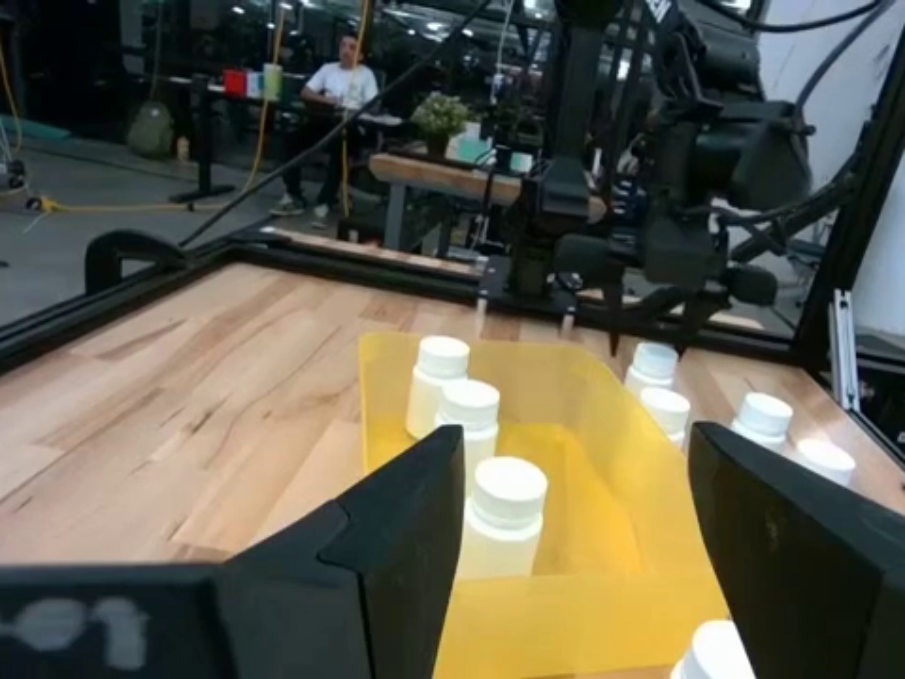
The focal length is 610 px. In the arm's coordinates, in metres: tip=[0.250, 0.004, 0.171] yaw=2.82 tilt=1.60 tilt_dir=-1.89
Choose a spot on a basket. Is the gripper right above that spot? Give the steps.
Basket: pixel (543, 408)
Where the gripper would land: below the picture
Gap right in the picture ≈ 0.029 m
Gap up in the picture ≈ 0.359 m
Picture right, in the arm's axes = (cos(yaw), sin(yaw)) = (cos(2.82), sin(2.82)) = (-0.949, 0.316)
Picture up, in the arm's axes = (-sin(yaw), cos(yaw)) = (-0.316, -0.949)
Move = gap right * picture right + gap up * picture up = 0.029 * (-0.949, 0.316) + 0.359 * (-0.316, -0.949) = (-0.141, -0.332) m
New position = tip + move = (0.250, 0.004) + (-0.141, -0.332) = (0.109, -0.328) m
Distance to move = sqrt((-0.141)^2 + (-0.332)^2) = 0.361 m
Lined up (within 0.02 m)? 0.361 >= 0.02, so no
